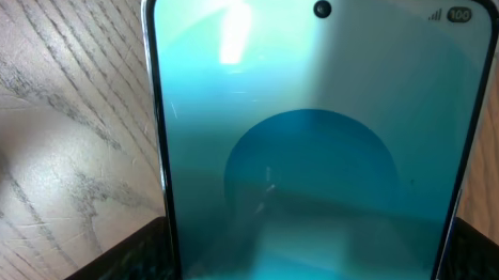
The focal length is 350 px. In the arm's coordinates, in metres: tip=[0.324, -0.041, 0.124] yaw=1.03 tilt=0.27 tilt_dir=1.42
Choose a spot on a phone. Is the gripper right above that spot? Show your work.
Phone: at (320, 74)
Going straight down, the gripper lands at: (299, 239)
Offset right in the image ≈ 0.003 m
Offset up in the image ≈ 0.048 m
Image right, in the arm's axes = (cos(yaw), sin(yaw)) = (cos(1.03), sin(1.03)) = (0.515, 0.857)
Image up, in the arm's axes = (-sin(yaw), cos(yaw)) = (-0.857, 0.515)
Move = offset right × image right + offset up × image up = 0.003 × (0.515, 0.857) + 0.048 × (-0.857, 0.515) = (-0.040, 0.027) m
Target = tip + move = (0.324, -0.041) + (-0.040, 0.027) = (0.284, -0.014) m
Distance to move = √((-0.040)² + 0.027²) = 0.048 m
Lined up (within 0.02 m)? 0.048 ≥ 0.02, so no
